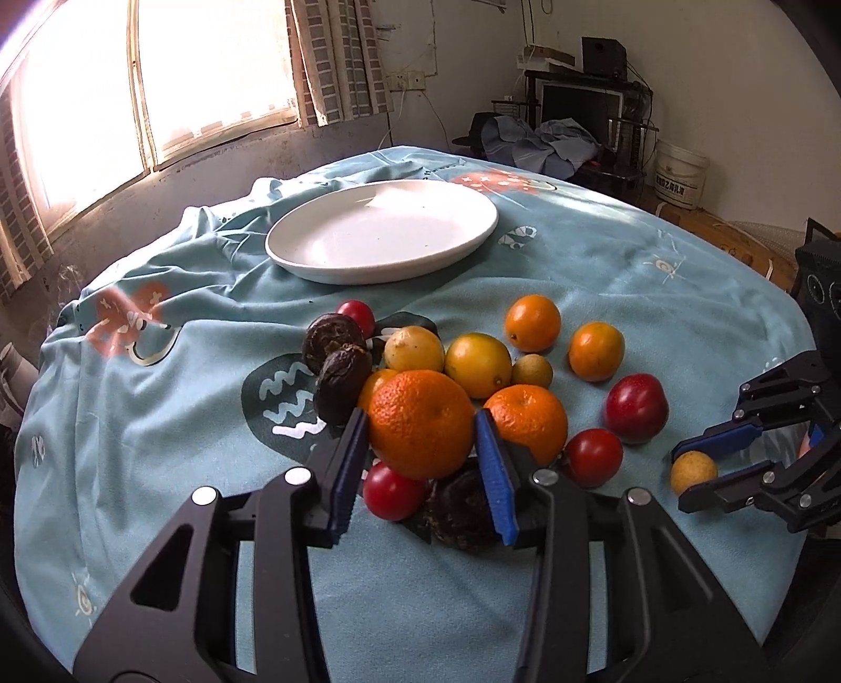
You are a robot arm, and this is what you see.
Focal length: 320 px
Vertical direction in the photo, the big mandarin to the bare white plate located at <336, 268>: up.
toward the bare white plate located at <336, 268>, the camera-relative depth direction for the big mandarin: farther
